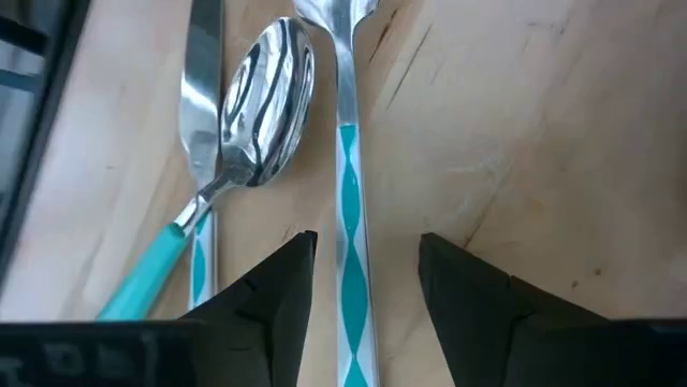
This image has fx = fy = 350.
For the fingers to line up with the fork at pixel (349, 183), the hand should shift 1cm left.
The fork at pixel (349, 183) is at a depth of 11cm.
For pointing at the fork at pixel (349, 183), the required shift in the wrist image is up.
